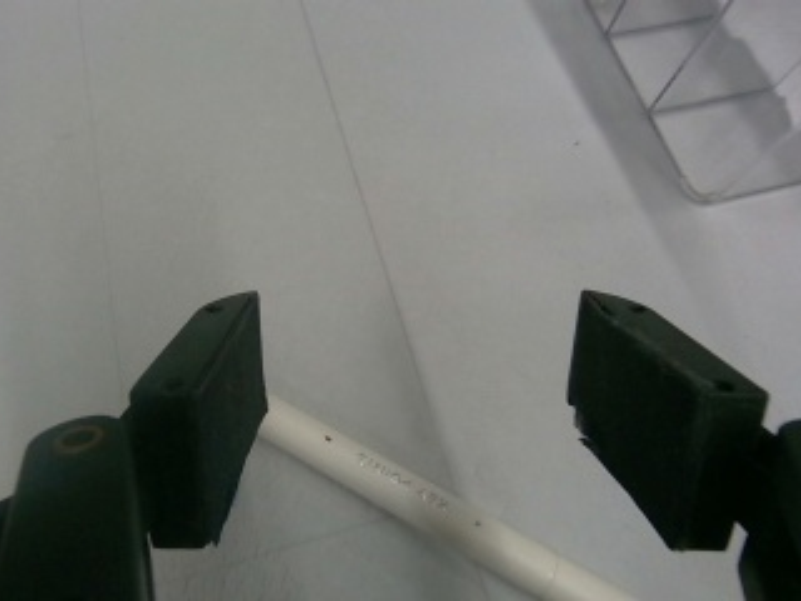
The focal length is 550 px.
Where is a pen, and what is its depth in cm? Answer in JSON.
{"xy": [404, 489], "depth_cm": 15.3}
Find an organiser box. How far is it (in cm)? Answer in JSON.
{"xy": [742, 101], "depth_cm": 17.0}
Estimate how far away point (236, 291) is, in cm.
18.6
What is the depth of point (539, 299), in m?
0.186
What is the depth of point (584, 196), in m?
0.201
